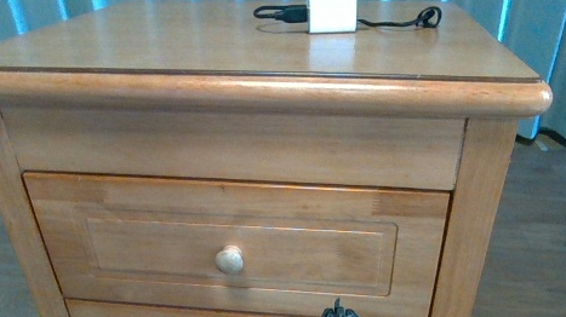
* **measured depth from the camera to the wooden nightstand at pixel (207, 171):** 40.6 centimetres
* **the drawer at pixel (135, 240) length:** 37.0 centimetres
